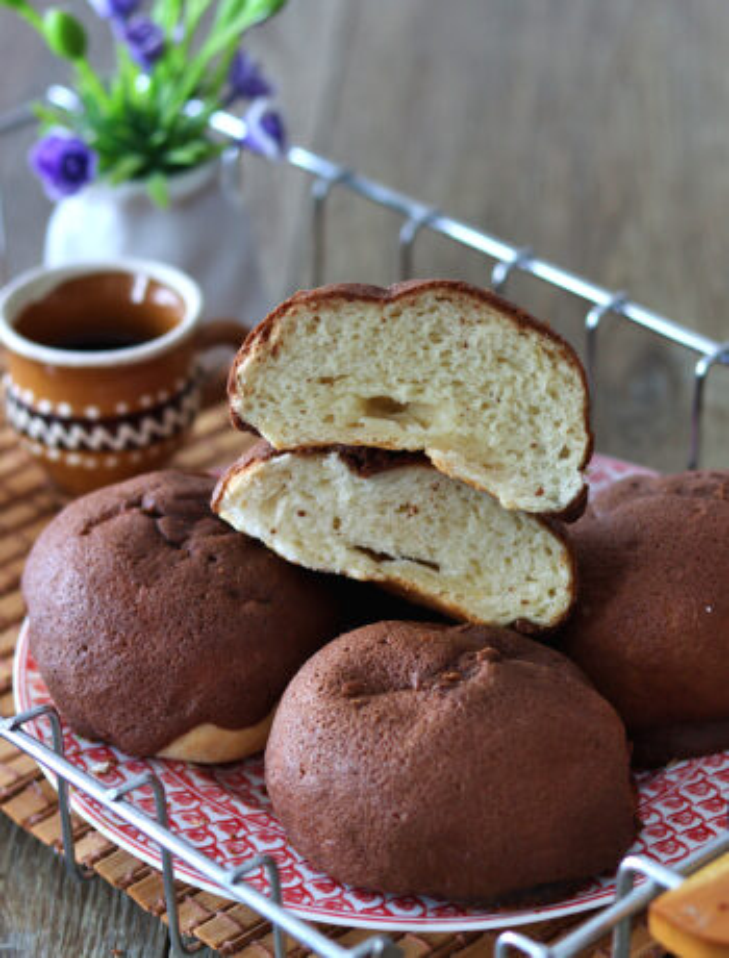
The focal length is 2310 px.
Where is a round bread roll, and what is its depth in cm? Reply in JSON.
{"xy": [450, 763], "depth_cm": 55.8}
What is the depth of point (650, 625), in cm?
60.6
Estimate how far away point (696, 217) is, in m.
1.019
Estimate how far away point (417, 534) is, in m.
0.614
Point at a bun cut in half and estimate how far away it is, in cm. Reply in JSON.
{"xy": [400, 534], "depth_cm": 61.4}
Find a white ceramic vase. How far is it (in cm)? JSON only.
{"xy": [169, 236], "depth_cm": 82.9}
